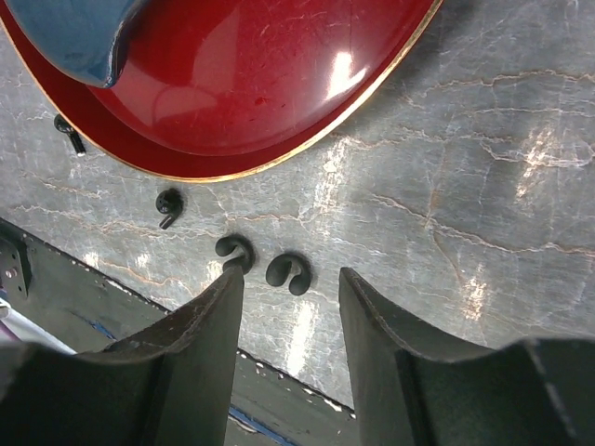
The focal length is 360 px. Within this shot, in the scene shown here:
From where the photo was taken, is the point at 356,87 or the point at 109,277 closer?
the point at 356,87

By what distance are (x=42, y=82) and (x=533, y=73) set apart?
27.5cm

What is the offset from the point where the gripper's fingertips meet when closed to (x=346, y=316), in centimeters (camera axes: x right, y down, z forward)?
(1.9, 1.1, -2.5)

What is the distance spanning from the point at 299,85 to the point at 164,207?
123 mm

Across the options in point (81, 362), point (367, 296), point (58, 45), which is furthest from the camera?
point (58, 45)

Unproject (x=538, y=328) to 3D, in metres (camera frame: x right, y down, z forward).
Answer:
(0.112, 0.048, 0.166)

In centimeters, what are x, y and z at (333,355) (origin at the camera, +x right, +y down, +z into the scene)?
(2.4, 8.3, 22.8)

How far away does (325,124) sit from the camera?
0.524 ft

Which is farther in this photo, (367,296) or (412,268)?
(412,268)

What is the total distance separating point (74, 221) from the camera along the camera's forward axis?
314 mm

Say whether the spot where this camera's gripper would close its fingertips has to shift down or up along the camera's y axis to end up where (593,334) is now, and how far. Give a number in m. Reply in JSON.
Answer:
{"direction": "down", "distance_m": 0.028}

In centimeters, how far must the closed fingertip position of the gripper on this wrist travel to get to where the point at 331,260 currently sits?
6.2

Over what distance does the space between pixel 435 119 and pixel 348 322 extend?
3.85 inches

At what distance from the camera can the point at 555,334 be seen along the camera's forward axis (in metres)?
0.163

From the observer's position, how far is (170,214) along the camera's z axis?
0.812ft

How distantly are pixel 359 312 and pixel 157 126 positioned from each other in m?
0.187

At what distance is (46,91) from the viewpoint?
0.765 feet

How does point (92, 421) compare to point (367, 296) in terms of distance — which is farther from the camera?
point (367, 296)

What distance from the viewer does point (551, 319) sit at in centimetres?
16.2

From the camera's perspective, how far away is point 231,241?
9.01 inches

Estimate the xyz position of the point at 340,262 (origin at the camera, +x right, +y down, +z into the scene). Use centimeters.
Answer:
(2.5, 2.2, 20.4)

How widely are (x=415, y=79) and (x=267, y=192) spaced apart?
0.323 ft

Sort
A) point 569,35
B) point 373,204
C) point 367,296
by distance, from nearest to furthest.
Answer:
point 367,296 < point 569,35 < point 373,204

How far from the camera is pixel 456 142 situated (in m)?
0.157

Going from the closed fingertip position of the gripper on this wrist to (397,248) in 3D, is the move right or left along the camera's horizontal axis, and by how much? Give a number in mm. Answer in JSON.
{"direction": "right", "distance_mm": 54}

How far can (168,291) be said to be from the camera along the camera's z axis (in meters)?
0.283
